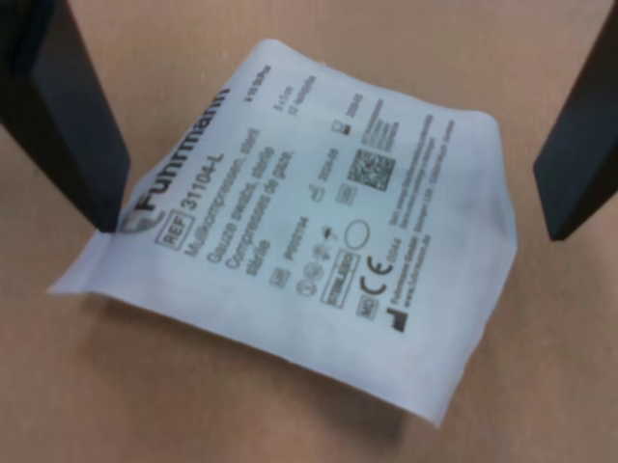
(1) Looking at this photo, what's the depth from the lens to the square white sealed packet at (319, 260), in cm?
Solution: 11.1 cm
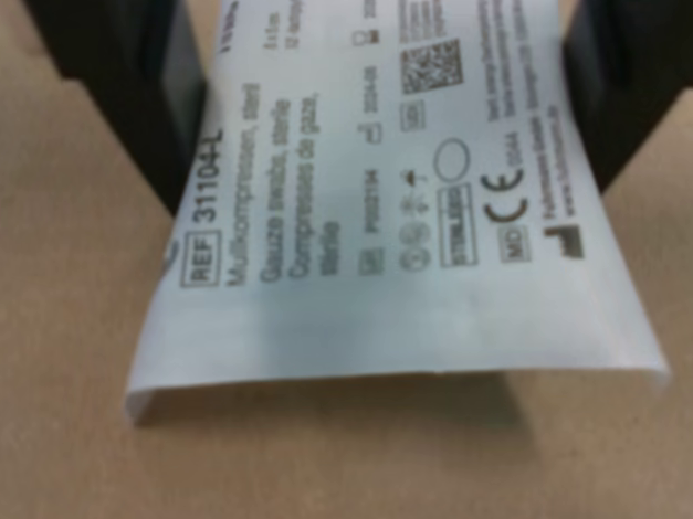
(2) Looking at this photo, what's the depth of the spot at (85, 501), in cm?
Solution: 9.1 cm
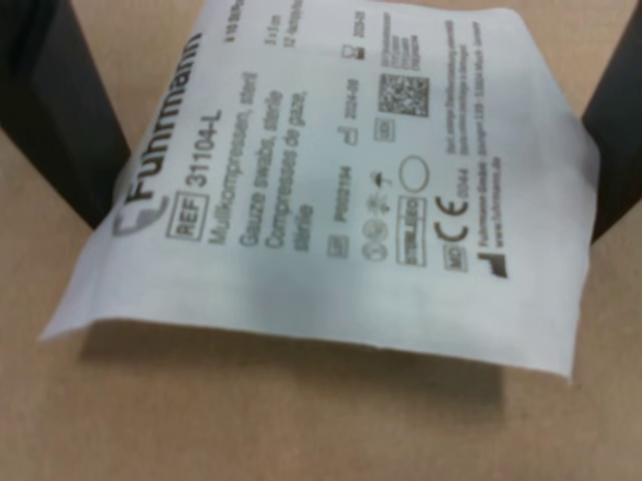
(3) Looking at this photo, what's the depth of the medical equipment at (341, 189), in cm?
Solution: 9.4 cm
